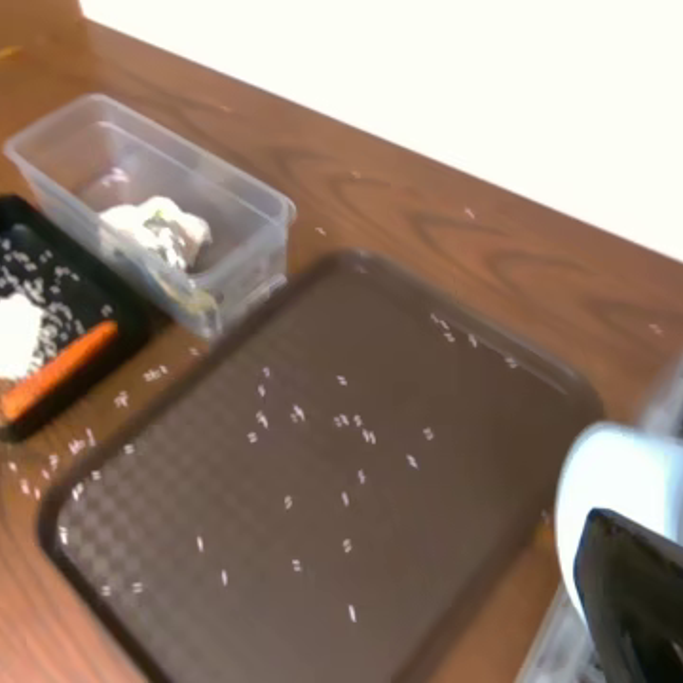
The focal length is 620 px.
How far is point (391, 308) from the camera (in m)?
0.60
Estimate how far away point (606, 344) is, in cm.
55.6
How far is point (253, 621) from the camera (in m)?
0.44
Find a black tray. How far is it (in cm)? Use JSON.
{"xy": [359, 350], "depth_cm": 57.0}
